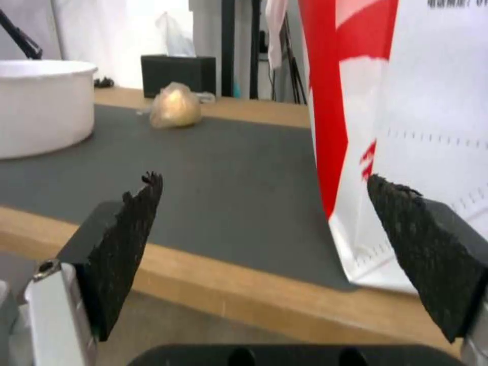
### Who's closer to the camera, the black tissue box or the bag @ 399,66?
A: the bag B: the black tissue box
A

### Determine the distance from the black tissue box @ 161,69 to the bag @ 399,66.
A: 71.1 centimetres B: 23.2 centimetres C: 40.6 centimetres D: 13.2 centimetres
A

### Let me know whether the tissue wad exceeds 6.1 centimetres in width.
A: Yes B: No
A

